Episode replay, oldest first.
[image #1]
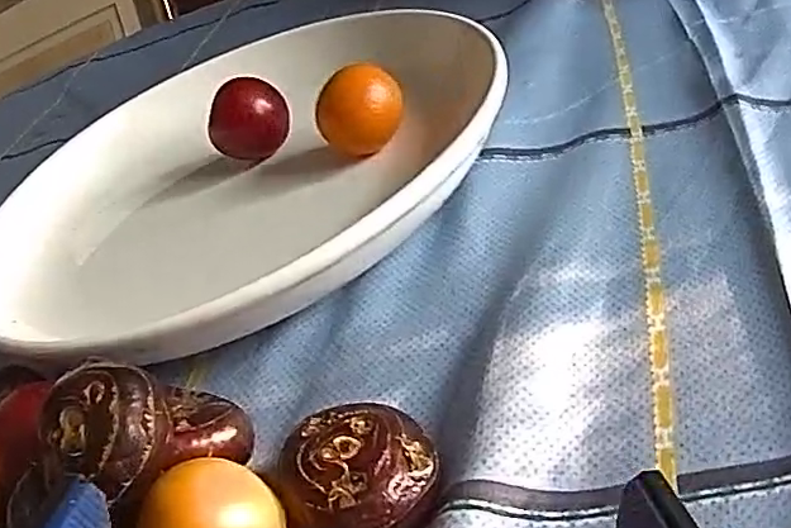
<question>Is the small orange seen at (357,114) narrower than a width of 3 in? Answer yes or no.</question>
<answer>yes</answer>
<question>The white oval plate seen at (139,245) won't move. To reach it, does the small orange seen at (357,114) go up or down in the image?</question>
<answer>down</answer>
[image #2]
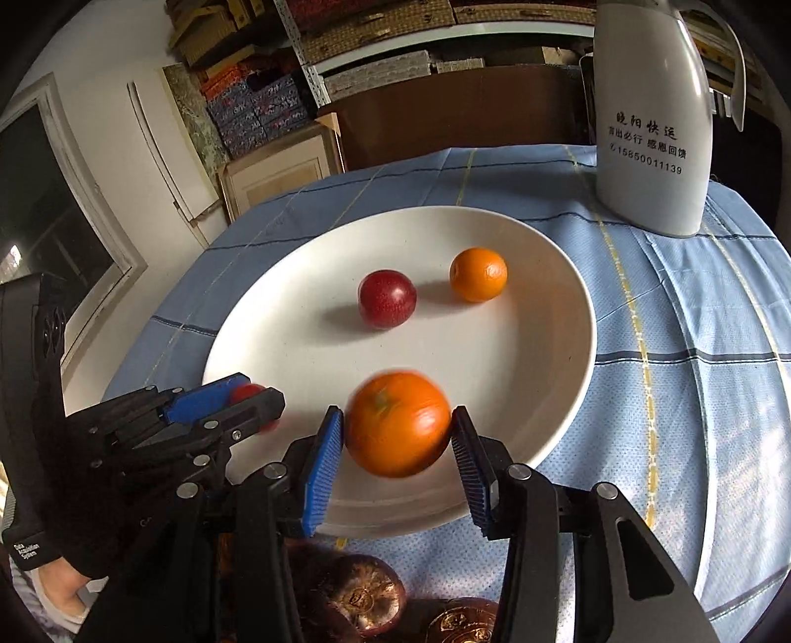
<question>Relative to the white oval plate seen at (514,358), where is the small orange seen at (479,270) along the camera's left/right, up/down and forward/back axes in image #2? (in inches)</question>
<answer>0.7 in left; 2.1 in up; 0.6 in forward</answer>
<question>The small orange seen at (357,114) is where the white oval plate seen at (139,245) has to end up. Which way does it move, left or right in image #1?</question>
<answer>right</answer>
